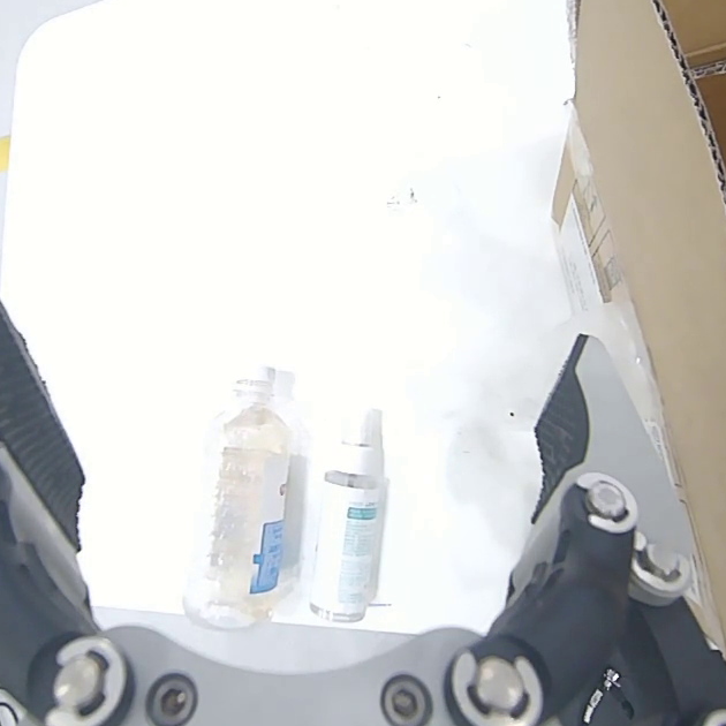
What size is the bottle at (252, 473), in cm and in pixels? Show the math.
Real span: about 17.8 cm
Opposite edges: (225, 628), (272, 369)
Span in the image = sqrt((272 - 225)^2 + (628 - 369)^2) = 263 px
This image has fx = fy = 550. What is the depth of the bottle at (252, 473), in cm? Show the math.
Distance from the camera = focal length * real span / span in the image = 550 * 17.8 / 263 = 37.2 cm
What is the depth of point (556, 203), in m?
0.362
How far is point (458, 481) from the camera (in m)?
0.377
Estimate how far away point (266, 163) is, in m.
0.447
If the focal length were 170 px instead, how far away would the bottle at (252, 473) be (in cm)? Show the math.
Distance from the camera = focal length * real span / span in the image = 170 * 17.8 / 263 = 11.5 cm
